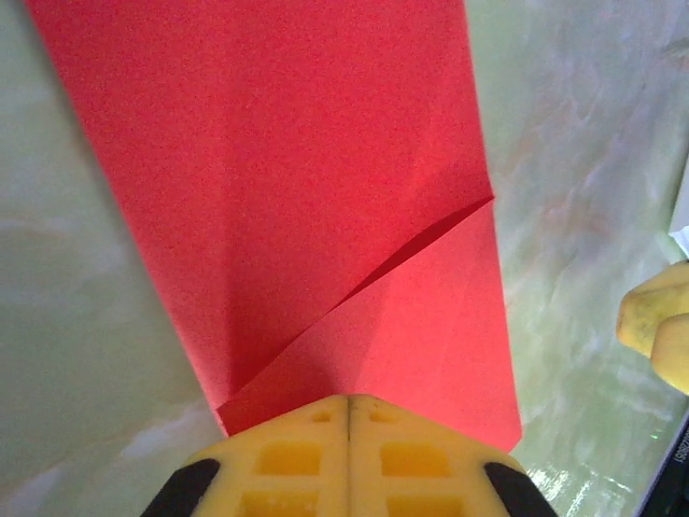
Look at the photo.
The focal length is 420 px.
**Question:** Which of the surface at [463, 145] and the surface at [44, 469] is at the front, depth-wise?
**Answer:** the surface at [44, 469]

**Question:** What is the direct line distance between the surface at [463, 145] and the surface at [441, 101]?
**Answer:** 1.4 centimetres

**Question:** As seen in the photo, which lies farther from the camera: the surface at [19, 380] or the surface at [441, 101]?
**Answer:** the surface at [441, 101]

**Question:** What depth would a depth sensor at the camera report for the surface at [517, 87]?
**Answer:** 13.1 centimetres

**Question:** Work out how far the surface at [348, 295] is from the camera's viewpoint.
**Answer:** 9.9 centimetres

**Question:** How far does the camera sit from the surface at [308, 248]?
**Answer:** 9.0 centimetres

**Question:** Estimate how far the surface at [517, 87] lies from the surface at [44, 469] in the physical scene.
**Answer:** 14.8 centimetres

